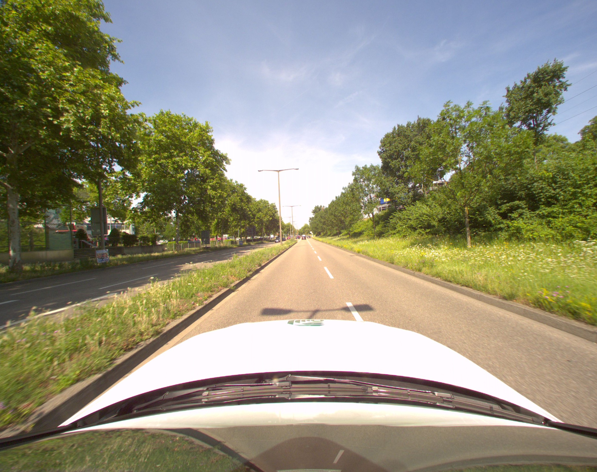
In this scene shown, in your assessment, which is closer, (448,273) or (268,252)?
(448,273)

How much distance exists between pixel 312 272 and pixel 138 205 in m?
23.2

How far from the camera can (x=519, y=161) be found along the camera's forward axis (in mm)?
8772

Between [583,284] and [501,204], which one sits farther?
[501,204]

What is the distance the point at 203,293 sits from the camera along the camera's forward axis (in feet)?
16.8

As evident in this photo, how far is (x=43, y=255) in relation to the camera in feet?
67.4

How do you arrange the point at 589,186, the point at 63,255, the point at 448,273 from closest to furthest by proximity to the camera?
the point at 448,273, the point at 589,186, the point at 63,255

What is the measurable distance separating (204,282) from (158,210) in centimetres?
2408

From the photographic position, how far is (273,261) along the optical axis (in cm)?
1349

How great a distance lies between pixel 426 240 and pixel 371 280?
12.3 meters

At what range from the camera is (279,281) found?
24.8ft

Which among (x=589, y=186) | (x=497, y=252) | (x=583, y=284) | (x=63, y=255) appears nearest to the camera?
(x=583, y=284)

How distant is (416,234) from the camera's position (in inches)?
733

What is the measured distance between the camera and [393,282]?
7053 millimetres

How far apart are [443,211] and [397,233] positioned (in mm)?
6661

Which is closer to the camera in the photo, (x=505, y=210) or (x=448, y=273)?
(x=448, y=273)

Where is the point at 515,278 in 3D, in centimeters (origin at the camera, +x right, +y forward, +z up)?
(470, 494, -94)

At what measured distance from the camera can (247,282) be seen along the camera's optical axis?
752cm

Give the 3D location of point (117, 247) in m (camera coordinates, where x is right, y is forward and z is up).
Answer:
(-24.03, 28.96, -1.60)

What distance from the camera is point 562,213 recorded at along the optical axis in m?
10.2

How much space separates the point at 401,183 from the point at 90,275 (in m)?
30.4

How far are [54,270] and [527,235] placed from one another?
23.6 meters

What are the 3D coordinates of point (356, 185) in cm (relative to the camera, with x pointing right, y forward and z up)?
(608, 2518, 542)
